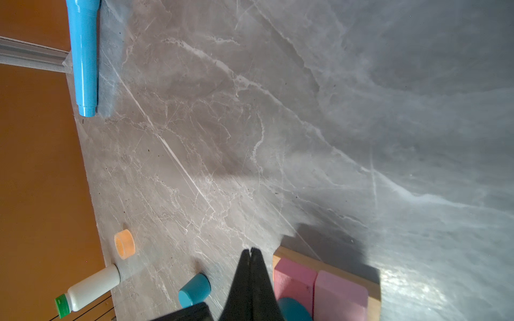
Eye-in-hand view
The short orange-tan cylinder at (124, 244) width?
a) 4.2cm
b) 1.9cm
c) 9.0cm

a) 4.2cm

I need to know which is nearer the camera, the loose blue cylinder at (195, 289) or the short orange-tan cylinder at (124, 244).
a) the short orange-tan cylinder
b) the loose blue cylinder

b) the loose blue cylinder

